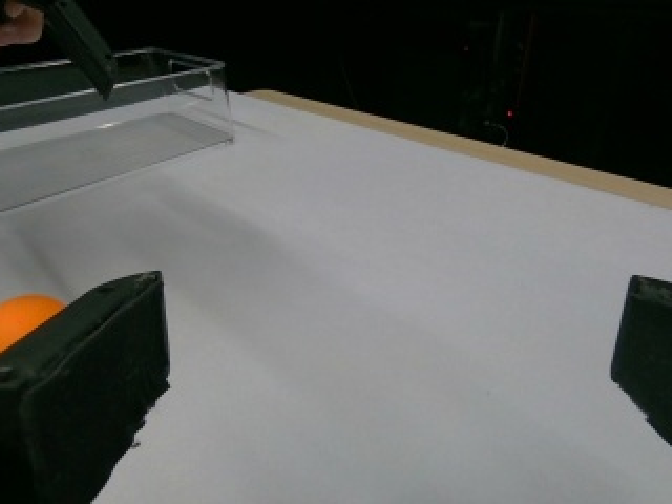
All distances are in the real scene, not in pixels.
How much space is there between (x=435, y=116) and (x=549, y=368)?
1.47 meters

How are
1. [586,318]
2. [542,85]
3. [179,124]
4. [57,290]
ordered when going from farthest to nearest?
[542,85], [179,124], [57,290], [586,318]

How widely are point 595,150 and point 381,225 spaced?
49.87 inches

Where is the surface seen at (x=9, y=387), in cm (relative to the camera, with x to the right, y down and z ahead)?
(-3.7, 1.6, 5.3)

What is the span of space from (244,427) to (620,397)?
165 mm

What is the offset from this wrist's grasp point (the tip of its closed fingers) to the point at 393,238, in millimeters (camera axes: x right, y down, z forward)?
(29, -16, 205)

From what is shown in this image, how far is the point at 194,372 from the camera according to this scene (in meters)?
0.22

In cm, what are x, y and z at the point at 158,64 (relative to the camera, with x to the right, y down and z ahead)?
(-19.6, -20.8, 50.6)

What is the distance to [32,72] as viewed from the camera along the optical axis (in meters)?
0.45

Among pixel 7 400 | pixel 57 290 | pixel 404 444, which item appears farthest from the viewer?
pixel 57 290

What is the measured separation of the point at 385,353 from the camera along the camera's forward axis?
22.5 cm

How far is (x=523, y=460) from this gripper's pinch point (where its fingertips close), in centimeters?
11.6

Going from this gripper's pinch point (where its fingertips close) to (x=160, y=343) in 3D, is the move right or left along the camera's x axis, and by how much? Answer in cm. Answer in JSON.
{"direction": "left", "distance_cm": 4.4}

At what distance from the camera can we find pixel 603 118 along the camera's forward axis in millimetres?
1274

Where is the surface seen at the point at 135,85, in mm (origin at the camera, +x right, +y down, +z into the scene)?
(-167, -140, 382)

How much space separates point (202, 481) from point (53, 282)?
0.590ft

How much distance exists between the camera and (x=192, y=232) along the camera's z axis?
331mm

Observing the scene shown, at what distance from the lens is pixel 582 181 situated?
1.382 ft

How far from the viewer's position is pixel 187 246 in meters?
0.31

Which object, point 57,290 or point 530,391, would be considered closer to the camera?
point 530,391

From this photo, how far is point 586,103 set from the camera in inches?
50.89

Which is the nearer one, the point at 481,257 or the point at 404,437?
the point at 404,437

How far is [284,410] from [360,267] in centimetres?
11.3

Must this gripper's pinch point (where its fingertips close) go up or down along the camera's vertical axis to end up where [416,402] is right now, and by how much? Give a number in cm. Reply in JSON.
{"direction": "down", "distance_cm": 6.0}

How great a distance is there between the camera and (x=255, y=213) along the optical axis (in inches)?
13.83

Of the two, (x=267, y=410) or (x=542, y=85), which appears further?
(x=542, y=85)

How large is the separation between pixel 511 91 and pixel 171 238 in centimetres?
149.7
